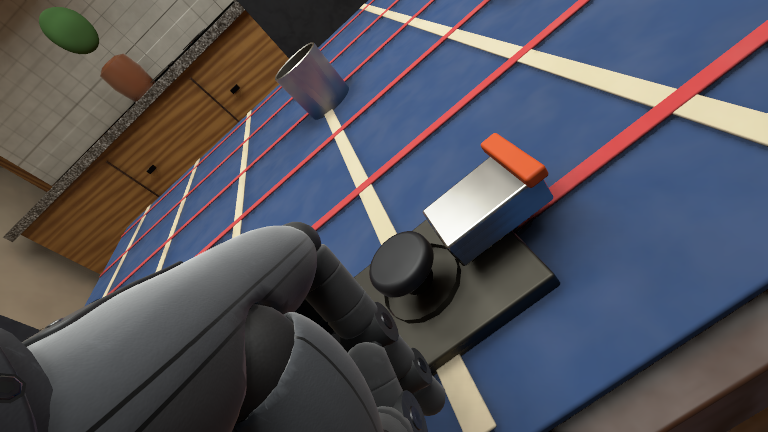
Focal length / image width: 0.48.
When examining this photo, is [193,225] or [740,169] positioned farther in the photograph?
[193,225]

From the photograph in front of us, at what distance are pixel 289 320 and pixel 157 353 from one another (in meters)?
0.033

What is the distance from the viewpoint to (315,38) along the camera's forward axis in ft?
4.393

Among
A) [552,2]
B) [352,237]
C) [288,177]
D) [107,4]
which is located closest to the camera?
[352,237]

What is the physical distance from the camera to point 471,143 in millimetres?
316

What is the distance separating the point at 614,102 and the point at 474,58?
0.622ft

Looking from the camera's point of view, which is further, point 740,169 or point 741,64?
point 741,64

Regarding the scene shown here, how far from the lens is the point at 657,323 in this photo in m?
0.160

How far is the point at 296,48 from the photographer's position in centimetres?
134.0

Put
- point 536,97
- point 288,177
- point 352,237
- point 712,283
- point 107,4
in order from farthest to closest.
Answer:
1. point 107,4
2. point 288,177
3. point 352,237
4. point 536,97
5. point 712,283

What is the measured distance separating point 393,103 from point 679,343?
37.6 centimetres

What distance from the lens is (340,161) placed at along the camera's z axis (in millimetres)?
454

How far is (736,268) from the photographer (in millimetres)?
155

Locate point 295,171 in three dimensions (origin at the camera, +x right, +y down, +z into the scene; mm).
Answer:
(-120, -60, 515)

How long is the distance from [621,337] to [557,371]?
31mm

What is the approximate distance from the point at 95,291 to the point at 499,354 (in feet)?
3.045

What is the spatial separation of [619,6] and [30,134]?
3848 millimetres

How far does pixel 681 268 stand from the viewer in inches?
6.57

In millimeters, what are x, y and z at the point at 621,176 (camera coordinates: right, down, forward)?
(133, -22, 212)

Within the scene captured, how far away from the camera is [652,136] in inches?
8.49

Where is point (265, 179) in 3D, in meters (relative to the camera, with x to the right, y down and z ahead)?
(-0.181, -0.056, 0.581)

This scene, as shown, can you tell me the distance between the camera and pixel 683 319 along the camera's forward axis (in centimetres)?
15.5
